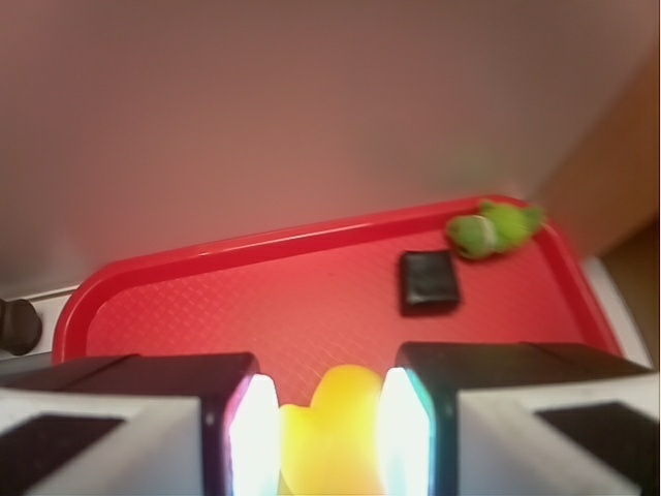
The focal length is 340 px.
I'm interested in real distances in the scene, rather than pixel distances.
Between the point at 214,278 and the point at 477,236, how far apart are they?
22.2 centimetres

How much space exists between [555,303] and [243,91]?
290mm

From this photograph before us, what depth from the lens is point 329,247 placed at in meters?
0.30

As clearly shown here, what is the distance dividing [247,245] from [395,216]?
5.14 inches

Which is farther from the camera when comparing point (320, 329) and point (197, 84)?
point (320, 329)

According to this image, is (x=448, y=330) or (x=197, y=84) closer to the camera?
(x=197, y=84)

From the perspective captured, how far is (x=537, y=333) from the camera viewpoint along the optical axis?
26.5 cm

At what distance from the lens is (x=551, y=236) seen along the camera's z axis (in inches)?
11.53

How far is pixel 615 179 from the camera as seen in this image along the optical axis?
24.0cm

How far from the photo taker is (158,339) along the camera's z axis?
26.2 centimetres

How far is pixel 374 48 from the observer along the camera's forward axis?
174mm

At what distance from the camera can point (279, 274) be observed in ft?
0.94

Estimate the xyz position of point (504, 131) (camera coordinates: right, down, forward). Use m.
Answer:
(0.142, -0.090, 0.247)

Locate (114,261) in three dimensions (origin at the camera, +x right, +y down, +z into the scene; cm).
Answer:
(-16.9, 0.8, 28.2)

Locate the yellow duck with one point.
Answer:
(332, 435)

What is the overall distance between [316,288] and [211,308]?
87 millimetres

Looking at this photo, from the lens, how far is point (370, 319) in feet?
0.89
